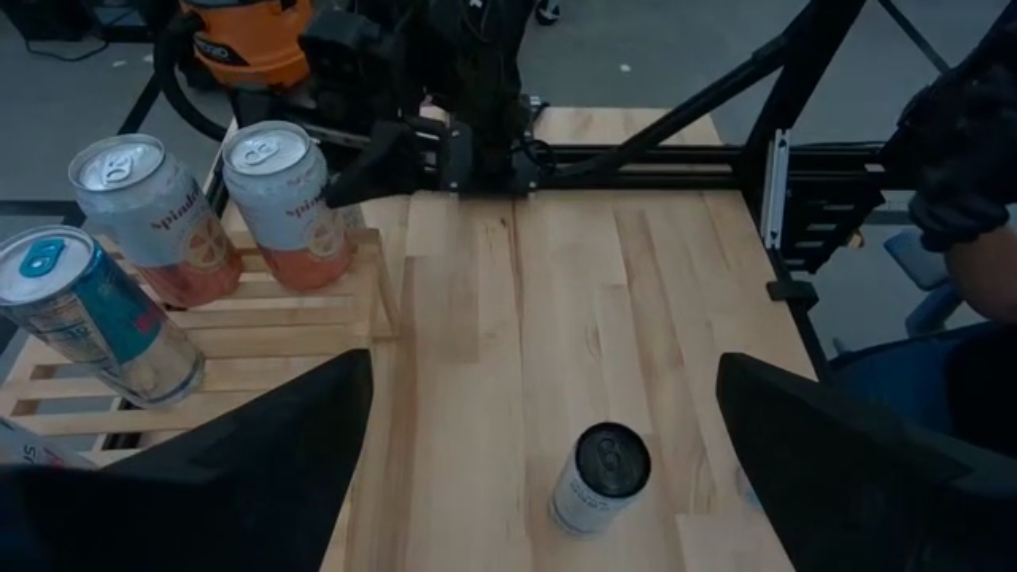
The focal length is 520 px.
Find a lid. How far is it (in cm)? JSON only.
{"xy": [48, 255], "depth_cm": 26.0}
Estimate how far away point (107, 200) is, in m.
0.310
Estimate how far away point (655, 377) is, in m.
0.573
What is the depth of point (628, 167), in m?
0.755
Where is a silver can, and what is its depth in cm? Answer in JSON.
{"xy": [606, 474], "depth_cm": 35.6}
